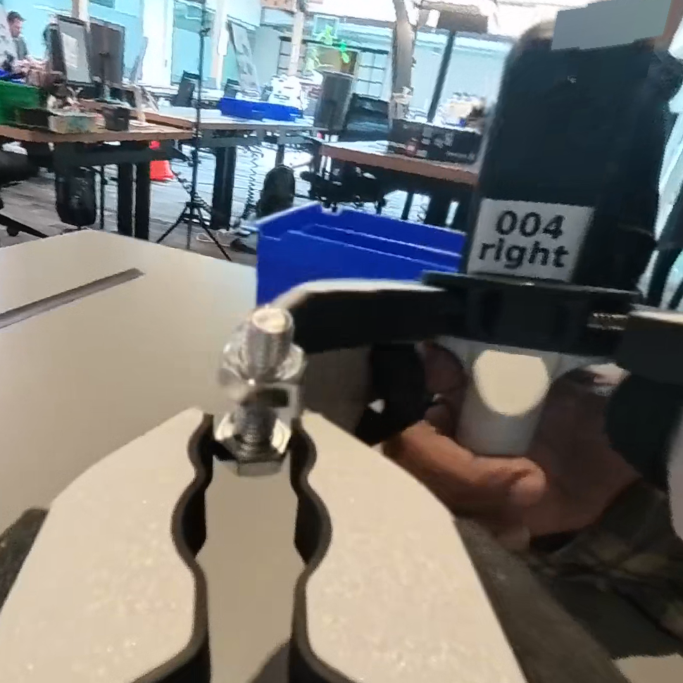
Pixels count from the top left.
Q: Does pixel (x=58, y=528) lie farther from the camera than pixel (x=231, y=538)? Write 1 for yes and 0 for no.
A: 0
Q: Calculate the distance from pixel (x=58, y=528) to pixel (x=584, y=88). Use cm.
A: 21.1 centimeters.
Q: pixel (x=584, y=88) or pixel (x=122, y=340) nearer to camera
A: Pixel (x=584, y=88).
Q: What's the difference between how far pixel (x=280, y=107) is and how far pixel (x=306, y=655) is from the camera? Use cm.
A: 488.8 centimeters.
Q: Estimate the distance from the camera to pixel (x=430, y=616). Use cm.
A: 7.3 centimeters.
